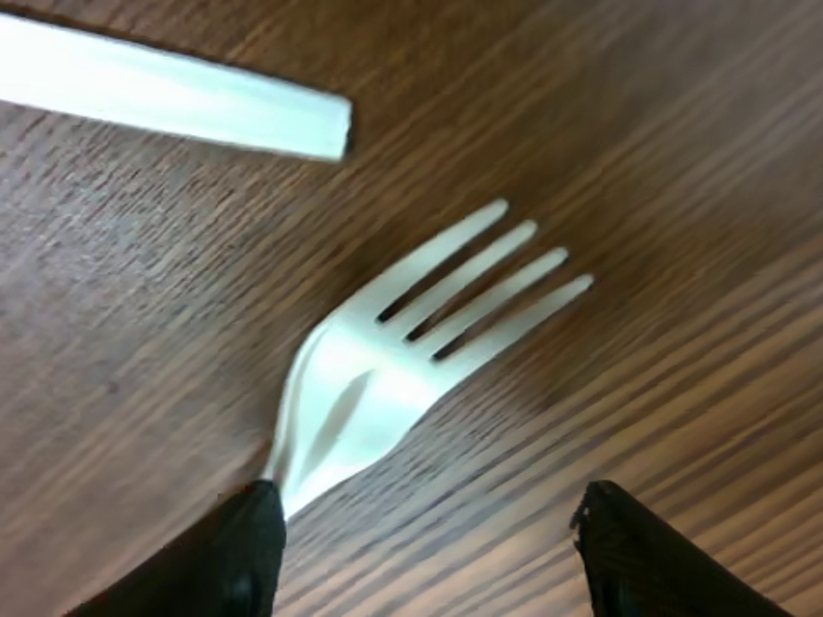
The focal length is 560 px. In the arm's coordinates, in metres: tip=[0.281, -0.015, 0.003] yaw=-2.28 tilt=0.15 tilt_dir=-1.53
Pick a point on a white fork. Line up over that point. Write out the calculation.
White fork: at (405, 362)
Spot straight below the gripper: (424, 452)
Offset right in the picture ≈ -0.003 m
Offset up in the picture ≈ 0.021 m
Picture right, in the arm's axes = (cos(yaw), sin(yaw)) = (cos(-2.28), sin(-2.28)) = (-0.651, -0.759)
Picture up, in the arm's axes = (-sin(yaw), cos(yaw)) = (0.759, -0.651)
Move = offset right × picture right + offset up × picture up = -0.003 × (-0.651, -0.759) + 0.021 × (0.759, -0.651) = (0.018, -0.011) m
Goal = tip + move = (0.281, -0.015) + (0.018, -0.011) = (0.299, -0.026) m
Length of the move = √(0.018² + (-0.011)²) = 0.021 m
Lined up already (within 0.02 m)? 0.021 ≥ 0.02, so no
